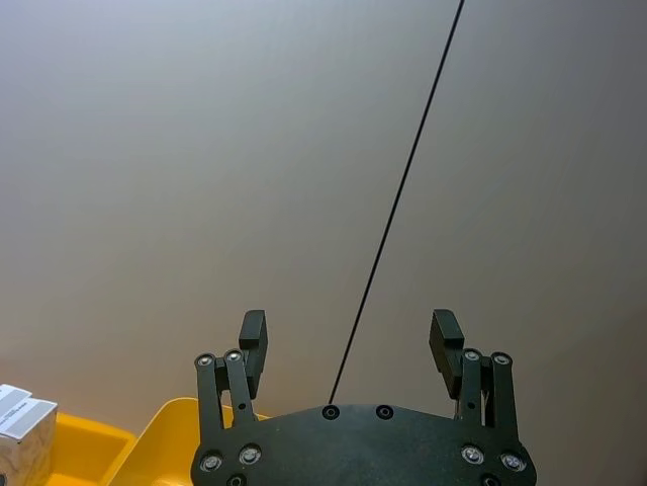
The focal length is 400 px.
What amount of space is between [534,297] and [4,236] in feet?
2.195

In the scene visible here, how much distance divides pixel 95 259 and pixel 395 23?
458 millimetres

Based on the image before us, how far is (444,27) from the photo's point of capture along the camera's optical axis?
0.446 m

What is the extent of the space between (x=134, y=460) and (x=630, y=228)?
24.62 inches

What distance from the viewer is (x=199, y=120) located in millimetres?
466

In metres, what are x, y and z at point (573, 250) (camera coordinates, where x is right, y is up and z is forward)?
(0.307, -0.009, 0.487)

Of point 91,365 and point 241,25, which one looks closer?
point 241,25

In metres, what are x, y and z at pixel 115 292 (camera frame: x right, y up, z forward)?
(-0.266, -0.062, 0.502)

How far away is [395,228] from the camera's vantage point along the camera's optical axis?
48.6cm

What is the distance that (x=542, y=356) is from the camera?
1.683 feet

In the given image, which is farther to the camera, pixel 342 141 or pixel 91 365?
pixel 91 365

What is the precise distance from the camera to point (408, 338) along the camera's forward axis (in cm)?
51.1

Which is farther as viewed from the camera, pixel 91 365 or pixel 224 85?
pixel 91 365

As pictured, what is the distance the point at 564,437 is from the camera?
533 millimetres

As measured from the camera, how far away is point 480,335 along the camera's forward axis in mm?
509

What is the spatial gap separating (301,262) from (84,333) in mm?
299

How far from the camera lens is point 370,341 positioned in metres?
0.512

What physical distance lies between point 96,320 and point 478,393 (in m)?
0.512

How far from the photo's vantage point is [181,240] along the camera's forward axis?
491 mm

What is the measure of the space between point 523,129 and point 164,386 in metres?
0.554

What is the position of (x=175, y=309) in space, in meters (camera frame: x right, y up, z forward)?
(-0.191, -0.084, 0.506)
